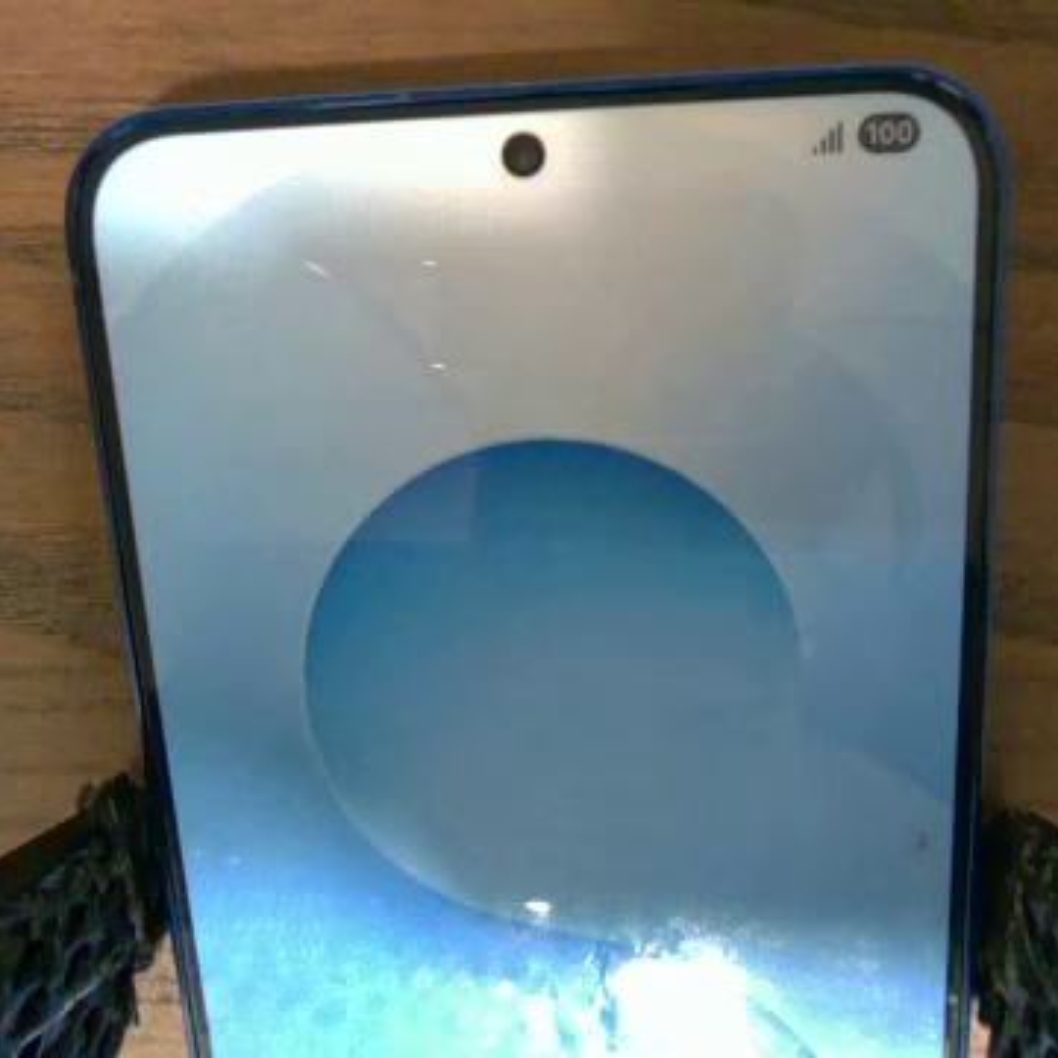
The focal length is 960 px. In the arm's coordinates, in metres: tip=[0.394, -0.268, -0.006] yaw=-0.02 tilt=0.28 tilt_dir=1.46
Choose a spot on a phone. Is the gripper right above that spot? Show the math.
Phone: pixel (542, 339)
Going straight down, the gripper lands at: (555, 867)
Offset right in the picture ≈ -0.002 m
Offset up in the picture ≈ 0.052 m
Picture right, in the arm's axes = (cos(yaw), sin(yaw)) = (cos(-0.02), sin(-0.02)) = (1.000, -0.020)
Picture up, in the arm's axes = (-sin(yaw), cos(yaw)) = (0.020, 1.000)
Move = offset right × picture right + offset up × picture up = -0.002 × (1.000, -0.020) + 0.052 × (0.020, 1.000) = (-0.001, 0.052) m
New position = tip + move = (0.394, -0.268) + (-0.001, 0.052) = (0.393, -0.216) m
Distance to move = √((-0.001)² + 0.052²) = 0.052 m
Lined up (within 0.02 m)? 0.052 ≥ 0.02, so no
